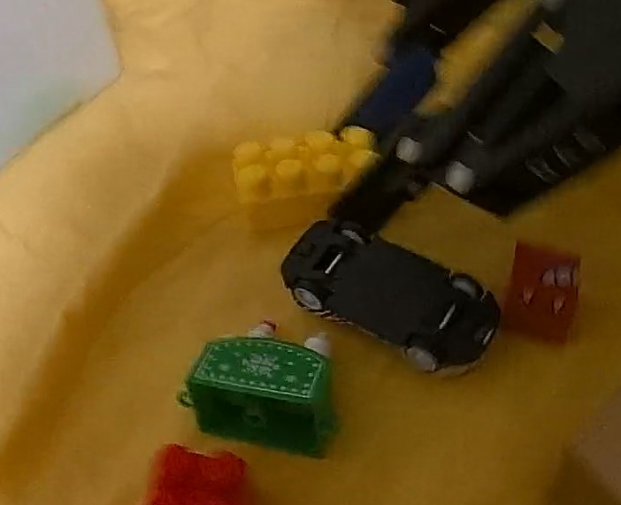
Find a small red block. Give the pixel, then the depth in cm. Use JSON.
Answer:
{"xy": [543, 293], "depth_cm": 16.9}

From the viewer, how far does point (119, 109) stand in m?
0.285

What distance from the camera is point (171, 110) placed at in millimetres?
276

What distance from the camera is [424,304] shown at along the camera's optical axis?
6.93 inches

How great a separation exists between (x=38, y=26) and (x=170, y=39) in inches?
2.98

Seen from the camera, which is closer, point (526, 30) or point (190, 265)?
point (526, 30)

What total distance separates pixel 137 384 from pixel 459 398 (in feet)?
0.296

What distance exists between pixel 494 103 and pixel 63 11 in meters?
0.199

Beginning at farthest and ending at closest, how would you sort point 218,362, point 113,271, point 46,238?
point 46,238, point 113,271, point 218,362

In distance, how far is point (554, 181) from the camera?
0.146 metres

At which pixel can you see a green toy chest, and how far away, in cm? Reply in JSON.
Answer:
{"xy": [260, 394], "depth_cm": 15.5}

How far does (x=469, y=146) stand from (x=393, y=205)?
4.2cm

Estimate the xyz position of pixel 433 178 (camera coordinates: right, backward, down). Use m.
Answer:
(0.032, -0.172, -0.020)

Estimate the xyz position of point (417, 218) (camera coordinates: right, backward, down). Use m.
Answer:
(0.035, -0.214, -0.012)

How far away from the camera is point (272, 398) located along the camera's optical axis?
0.508ft

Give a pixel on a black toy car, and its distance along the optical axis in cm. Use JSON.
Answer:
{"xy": [393, 297], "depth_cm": 17.8}

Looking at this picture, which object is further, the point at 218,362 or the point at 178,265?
the point at 178,265

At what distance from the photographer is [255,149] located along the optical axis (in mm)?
214

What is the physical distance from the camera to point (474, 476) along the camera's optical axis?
0.153 metres

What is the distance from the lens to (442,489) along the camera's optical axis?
0.151m
